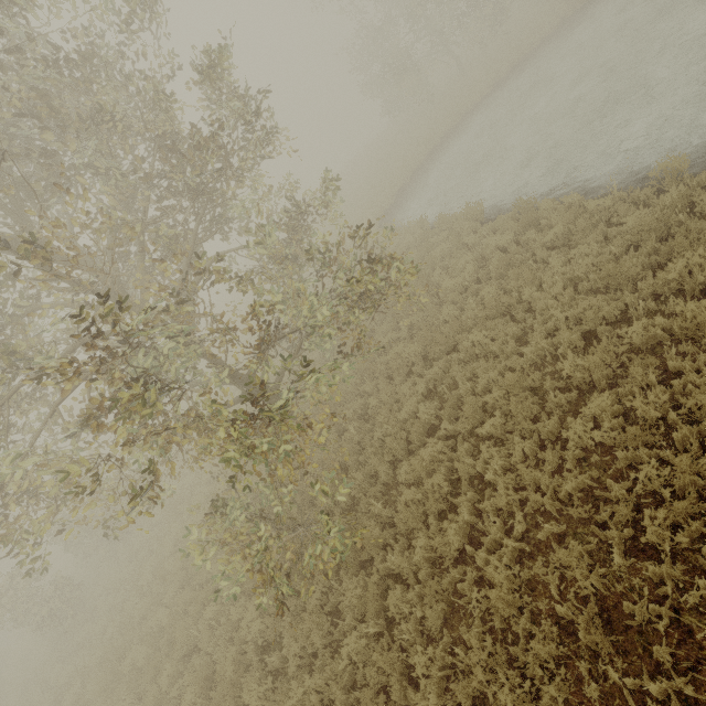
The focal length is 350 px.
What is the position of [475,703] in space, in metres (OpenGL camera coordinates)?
(1.72, -4.89, -4.93)

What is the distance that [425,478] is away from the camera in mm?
7379

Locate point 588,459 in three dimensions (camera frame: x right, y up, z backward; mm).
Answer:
(3868, -1748, -5797)

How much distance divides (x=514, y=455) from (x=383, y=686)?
4436 mm

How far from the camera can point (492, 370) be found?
7.95 metres

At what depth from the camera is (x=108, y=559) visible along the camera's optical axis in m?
16.9

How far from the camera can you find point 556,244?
9.26 m

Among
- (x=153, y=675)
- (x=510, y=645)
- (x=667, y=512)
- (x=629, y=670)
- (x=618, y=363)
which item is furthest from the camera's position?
(x=153, y=675)

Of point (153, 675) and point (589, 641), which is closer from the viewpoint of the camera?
point (589, 641)

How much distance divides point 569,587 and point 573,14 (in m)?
28.2

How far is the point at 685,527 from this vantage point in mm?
4555

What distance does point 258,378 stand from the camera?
5340 millimetres

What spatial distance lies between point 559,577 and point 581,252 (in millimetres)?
6929

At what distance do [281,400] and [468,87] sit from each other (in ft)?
95.2

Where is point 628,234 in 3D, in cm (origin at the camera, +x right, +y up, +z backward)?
(600, 258, -769)

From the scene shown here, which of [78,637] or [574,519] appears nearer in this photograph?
[574,519]

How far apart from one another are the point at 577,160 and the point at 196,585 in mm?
18256

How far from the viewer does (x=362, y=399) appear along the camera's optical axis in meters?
10.7

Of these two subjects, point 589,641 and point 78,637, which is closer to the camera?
point 589,641

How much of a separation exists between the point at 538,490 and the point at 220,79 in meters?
10.5

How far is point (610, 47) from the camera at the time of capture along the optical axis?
14586 mm

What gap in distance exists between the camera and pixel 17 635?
19.2 meters

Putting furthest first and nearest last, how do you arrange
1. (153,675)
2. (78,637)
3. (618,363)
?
1. (78,637)
2. (153,675)
3. (618,363)
